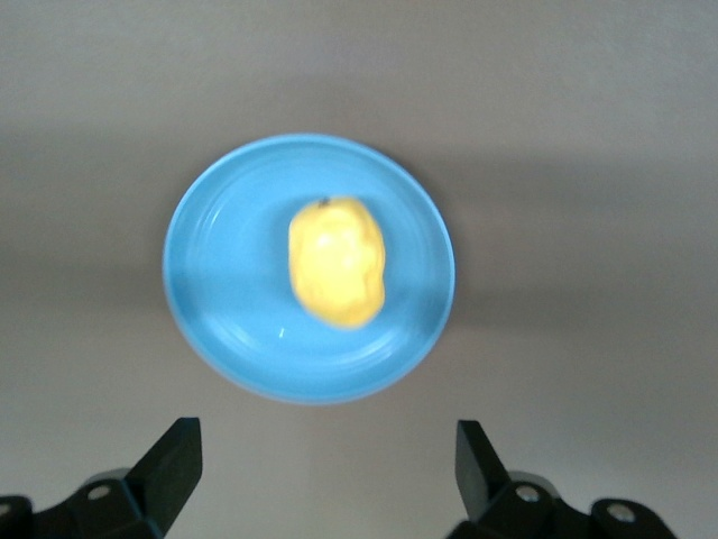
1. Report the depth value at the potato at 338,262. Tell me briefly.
The camera is separated from the potato at 338,262 by 10.3 in.
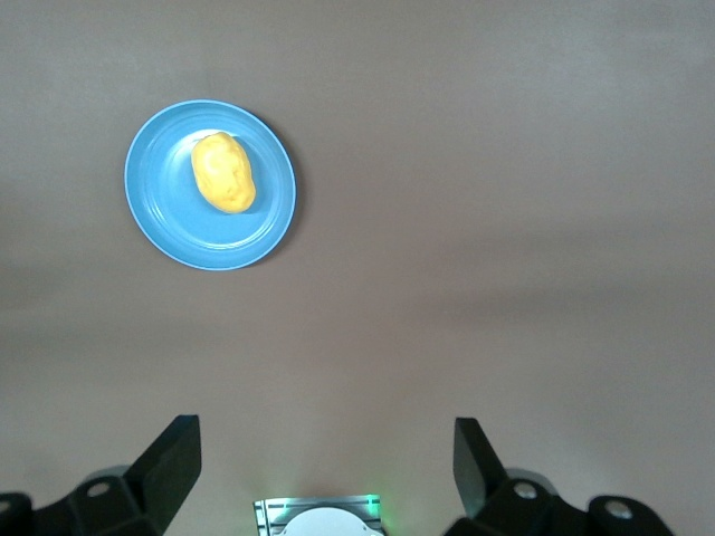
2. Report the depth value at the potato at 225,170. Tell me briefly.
The camera is separated from the potato at 225,170 by 18.7 in.
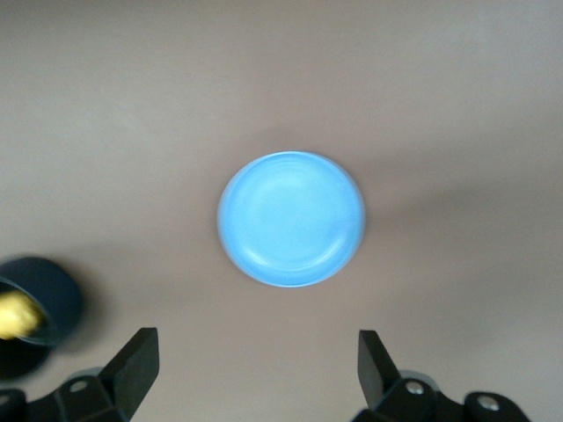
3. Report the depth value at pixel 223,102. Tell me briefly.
The camera is separated from pixel 223,102 by 18.4 in.
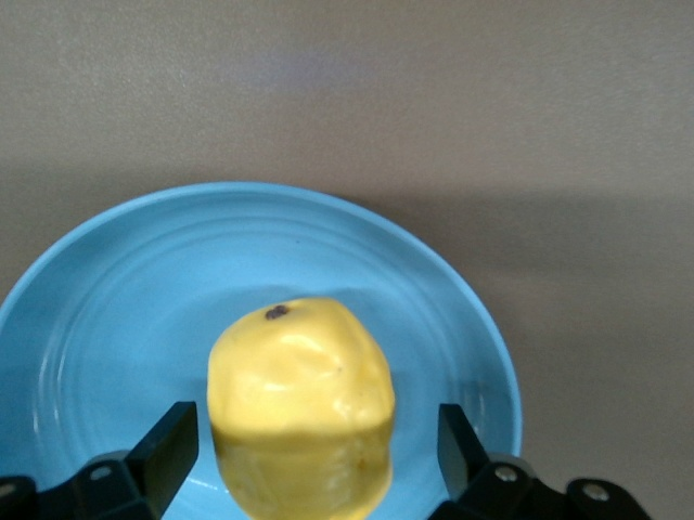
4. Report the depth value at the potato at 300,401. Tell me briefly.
The camera is separated from the potato at 300,401 by 4.8 in.
